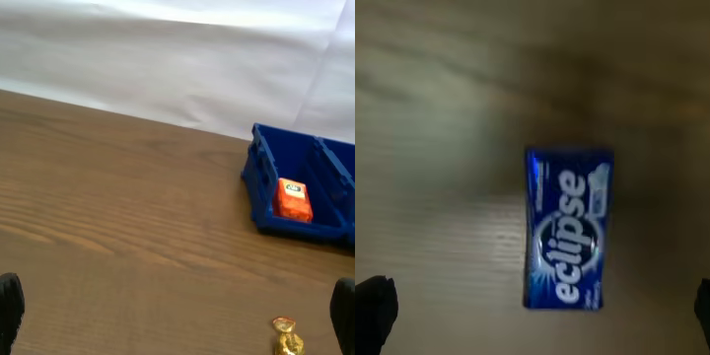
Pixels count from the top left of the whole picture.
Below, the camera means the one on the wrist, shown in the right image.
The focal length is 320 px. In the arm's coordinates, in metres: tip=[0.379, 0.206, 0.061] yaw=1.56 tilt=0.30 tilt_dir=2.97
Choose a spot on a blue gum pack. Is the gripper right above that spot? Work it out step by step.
Blue gum pack: at (567, 229)
Where the gripper would land: (546, 228)
Error right in the image ≈ 0.009 m
Error up in the image ≈ -0.001 m
Image right, in the arm's axes = (cos(yaw), sin(yaw)) = (cos(1.56), sin(1.56)) = (0.011, 1.000)
Image up, in the arm's axes = (-sin(yaw), cos(yaw)) = (-1.000, 0.011)
Move = error right * image right + error up * image up = 0.009 * (0.011, 1.000) + (-0.001) * (-1.000, 0.011) = (0.001, 0.009) m
New position = tip + move = (0.379, 0.206) + (0.001, 0.009) = (0.380, 0.215) m
Length of the move = sqrt(0.001^2 + 0.009^2) = 0.009 m
Lined up (within 0.02 m)? 0.009 < 0.02, so yes
